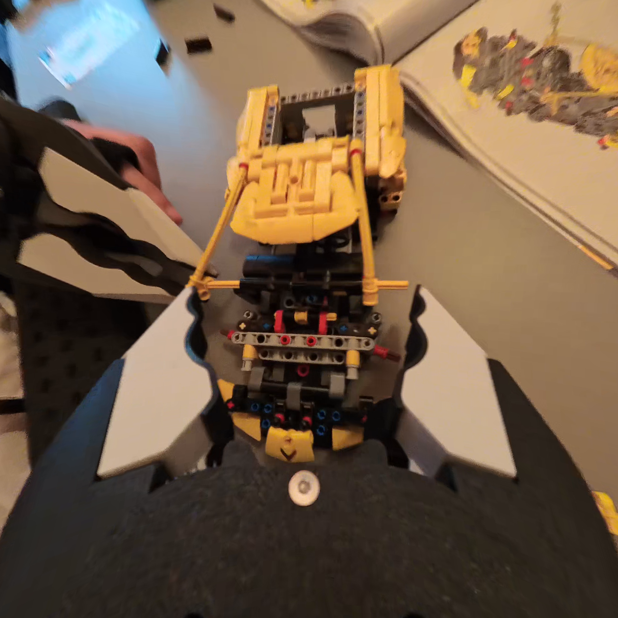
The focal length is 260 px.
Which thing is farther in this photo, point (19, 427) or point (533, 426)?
point (19, 427)

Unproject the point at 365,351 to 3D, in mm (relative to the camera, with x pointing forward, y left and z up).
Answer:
(148, -32, -24)

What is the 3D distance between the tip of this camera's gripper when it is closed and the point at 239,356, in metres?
0.079

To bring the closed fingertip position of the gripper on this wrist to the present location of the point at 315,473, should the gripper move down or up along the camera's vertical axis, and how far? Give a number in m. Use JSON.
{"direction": "down", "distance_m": 0.048}

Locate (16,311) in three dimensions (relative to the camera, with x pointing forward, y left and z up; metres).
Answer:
(0.220, 0.248, -0.002)

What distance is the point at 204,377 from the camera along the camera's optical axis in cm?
7.8

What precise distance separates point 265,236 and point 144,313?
5.80 inches

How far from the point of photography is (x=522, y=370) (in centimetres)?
14.9

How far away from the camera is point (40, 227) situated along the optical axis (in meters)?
0.154

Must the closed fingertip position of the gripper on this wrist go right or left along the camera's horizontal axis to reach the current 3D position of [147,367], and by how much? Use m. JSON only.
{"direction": "left", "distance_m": 0.050}

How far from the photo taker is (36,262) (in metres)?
0.150

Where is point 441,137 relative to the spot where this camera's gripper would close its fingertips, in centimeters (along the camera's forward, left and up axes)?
(5.2, -10.5, 12.0)

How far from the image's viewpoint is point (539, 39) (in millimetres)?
192

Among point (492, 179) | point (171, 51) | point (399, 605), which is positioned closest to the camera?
point (399, 605)

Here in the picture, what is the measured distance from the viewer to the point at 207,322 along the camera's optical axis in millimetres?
203

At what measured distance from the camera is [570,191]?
0.558 feet

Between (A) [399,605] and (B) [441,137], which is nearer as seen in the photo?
(A) [399,605]

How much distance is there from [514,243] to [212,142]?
0.906 ft

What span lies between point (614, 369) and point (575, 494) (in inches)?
5.59

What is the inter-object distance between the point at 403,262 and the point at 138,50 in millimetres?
445

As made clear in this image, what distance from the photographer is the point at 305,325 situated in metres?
0.158

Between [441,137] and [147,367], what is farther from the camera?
[441,137]

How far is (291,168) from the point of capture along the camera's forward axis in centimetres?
14.2

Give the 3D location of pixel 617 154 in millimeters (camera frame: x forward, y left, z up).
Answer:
(169, -201, 101)

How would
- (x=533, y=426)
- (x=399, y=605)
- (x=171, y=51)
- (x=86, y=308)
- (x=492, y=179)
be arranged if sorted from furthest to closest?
(x=171, y=51) > (x=86, y=308) > (x=492, y=179) > (x=533, y=426) > (x=399, y=605)

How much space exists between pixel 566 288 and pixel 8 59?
1.164m

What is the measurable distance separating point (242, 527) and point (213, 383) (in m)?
0.038
